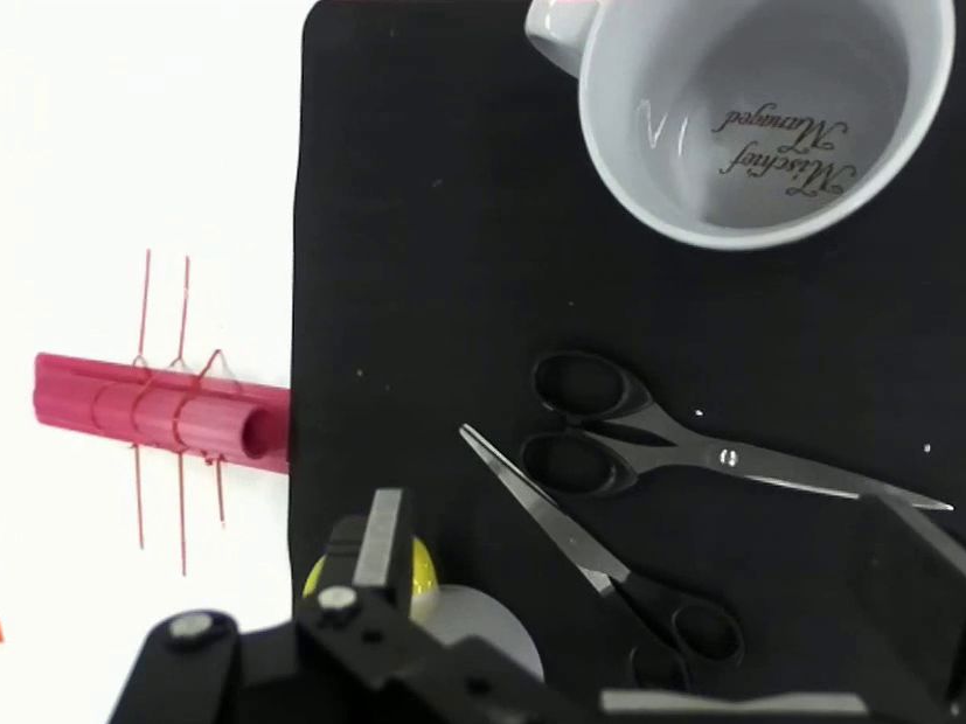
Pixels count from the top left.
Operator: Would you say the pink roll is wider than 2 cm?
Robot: yes
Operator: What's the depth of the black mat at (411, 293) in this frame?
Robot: It's about 38.1 cm away.
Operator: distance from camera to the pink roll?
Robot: It's roughly 43.0 cm from the lens.
